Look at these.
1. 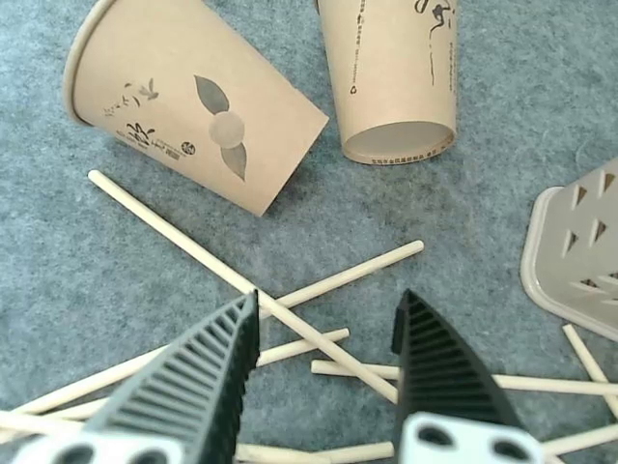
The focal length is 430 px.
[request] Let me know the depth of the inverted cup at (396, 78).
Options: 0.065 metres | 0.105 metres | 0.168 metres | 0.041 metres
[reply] 0.168 metres
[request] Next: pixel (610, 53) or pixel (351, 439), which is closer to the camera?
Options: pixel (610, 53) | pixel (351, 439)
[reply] pixel (351, 439)
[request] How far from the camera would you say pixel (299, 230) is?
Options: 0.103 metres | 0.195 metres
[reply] 0.195 metres
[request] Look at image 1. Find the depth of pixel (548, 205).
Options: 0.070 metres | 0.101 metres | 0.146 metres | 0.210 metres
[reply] 0.210 metres
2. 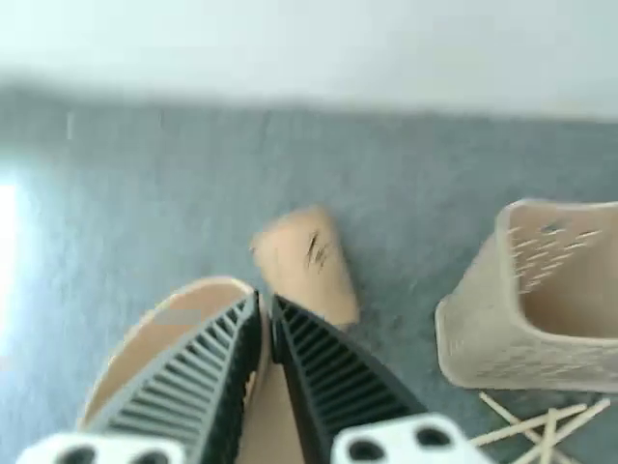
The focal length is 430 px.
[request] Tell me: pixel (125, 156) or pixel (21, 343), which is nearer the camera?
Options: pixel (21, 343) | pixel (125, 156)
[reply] pixel (21, 343)
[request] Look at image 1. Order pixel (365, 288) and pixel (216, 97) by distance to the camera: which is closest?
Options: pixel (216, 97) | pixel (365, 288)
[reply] pixel (216, 97)
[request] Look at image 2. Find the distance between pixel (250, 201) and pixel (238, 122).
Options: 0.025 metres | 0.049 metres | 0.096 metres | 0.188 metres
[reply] 0.096 metres
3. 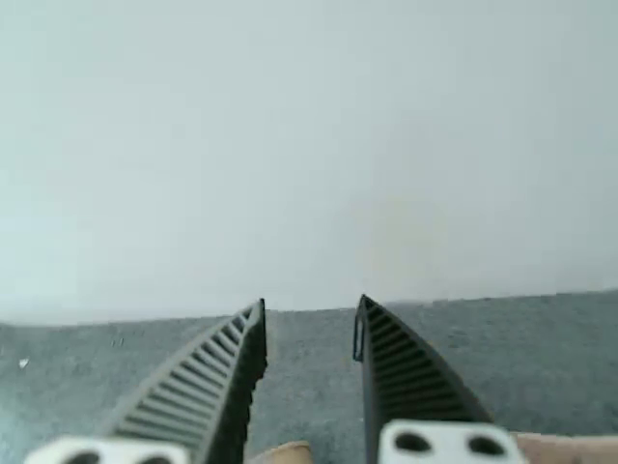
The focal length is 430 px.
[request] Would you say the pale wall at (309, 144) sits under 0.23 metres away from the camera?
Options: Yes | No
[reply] No
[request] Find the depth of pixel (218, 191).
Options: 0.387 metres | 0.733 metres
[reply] 0.387 metres
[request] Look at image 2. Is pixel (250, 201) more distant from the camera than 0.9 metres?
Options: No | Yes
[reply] No
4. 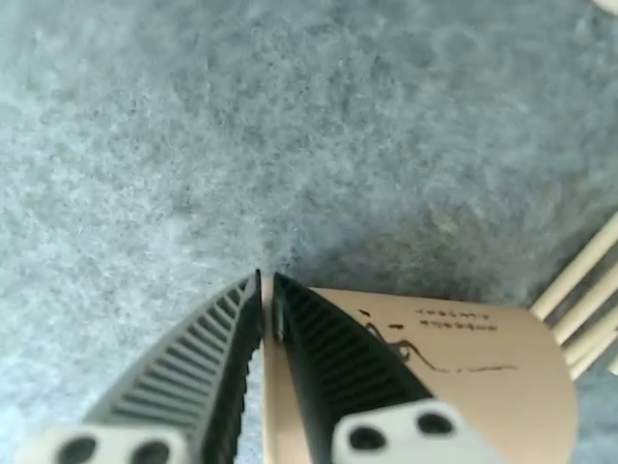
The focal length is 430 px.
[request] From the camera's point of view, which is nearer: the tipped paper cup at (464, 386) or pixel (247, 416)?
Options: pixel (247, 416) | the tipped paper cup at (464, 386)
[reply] the tipped paper cup at (464, 386)
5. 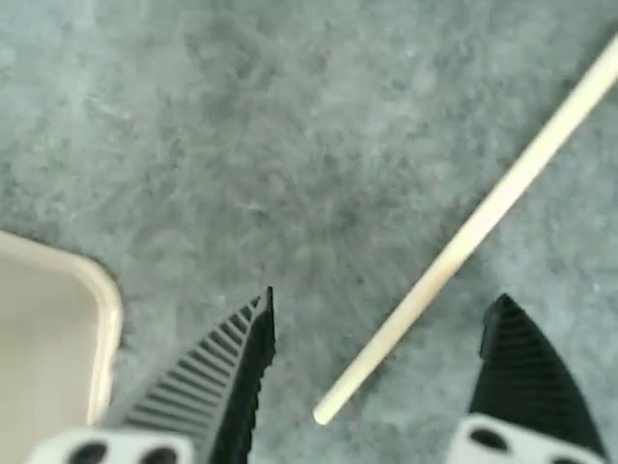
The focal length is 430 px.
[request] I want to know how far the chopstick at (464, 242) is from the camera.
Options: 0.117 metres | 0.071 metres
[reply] 0.117 metres
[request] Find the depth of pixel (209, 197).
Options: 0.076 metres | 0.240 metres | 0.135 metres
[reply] 0.135 metres
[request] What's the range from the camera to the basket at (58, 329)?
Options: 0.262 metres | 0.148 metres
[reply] 0.148 metres
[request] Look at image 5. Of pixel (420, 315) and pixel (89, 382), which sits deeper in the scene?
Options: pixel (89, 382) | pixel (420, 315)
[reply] pixel (89, 382)
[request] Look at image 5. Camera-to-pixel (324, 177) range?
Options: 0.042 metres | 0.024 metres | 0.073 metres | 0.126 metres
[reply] 0.126 metres
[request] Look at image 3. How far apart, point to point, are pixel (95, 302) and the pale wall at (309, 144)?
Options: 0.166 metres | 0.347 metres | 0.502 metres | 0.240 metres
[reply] 0.347 metres
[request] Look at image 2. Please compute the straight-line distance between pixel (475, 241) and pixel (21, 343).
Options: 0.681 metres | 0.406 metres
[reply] 0.406 metres
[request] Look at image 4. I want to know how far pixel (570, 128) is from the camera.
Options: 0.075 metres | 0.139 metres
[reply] 0.139 metres
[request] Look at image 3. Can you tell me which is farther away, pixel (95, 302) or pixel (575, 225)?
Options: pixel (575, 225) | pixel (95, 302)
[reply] pixel (95, 302)
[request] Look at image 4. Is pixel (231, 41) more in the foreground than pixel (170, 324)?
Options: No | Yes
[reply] Yes
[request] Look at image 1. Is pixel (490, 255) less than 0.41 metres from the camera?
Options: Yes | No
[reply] Yes
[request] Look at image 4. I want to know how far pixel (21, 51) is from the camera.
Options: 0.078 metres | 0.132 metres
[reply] 0.132 metres
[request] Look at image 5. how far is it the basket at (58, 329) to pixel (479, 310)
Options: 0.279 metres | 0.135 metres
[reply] 0.135 metres
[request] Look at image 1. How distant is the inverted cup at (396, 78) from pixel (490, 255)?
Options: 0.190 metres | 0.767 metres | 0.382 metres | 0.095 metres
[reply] 0.095 metres
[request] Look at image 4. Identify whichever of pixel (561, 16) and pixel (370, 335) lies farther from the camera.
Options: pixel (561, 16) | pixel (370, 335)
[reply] pixel (561, 16)
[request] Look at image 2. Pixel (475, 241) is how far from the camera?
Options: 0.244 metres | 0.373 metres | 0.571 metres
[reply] 0.373 metres
